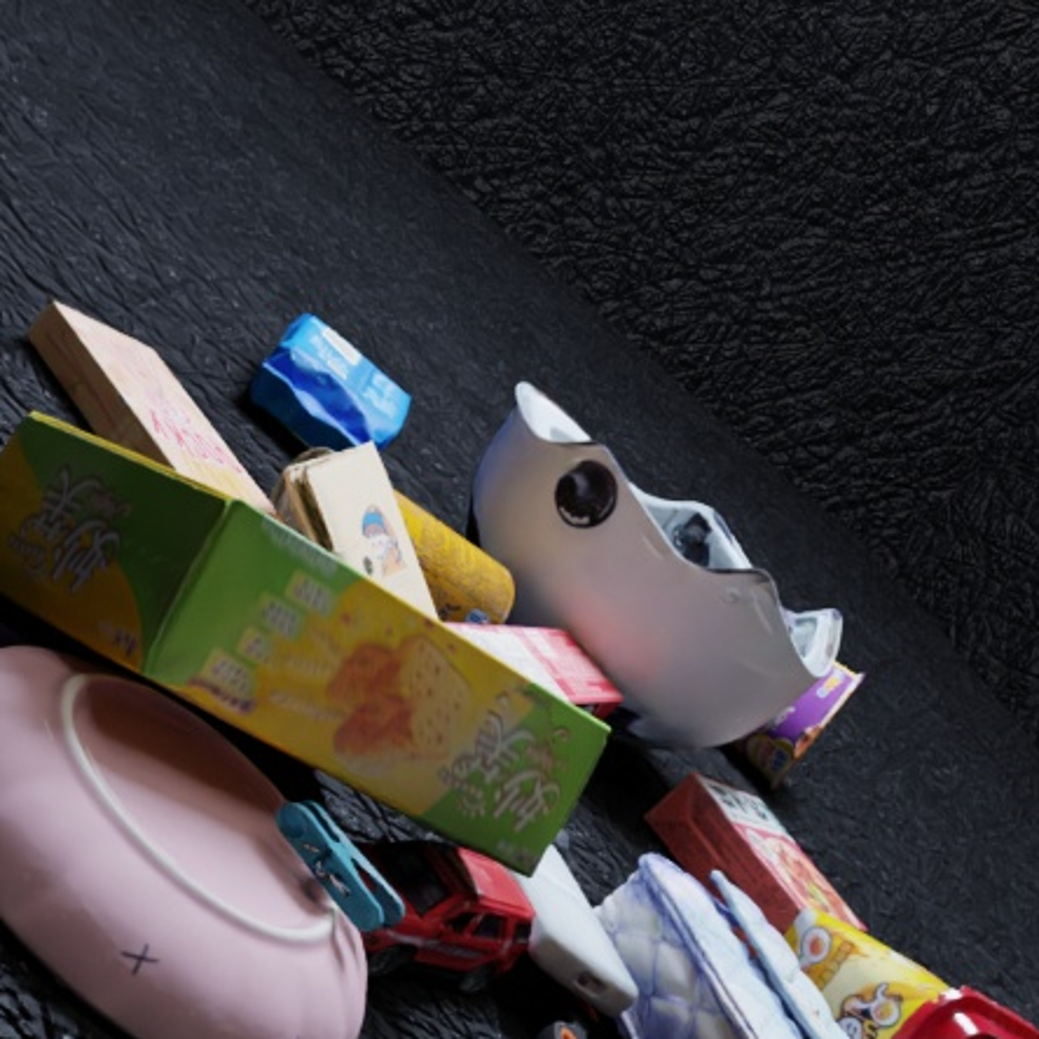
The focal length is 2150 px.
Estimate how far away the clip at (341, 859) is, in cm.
73.5
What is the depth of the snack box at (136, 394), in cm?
107.7
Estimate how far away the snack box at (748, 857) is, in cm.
128.9
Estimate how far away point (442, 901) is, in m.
0.824
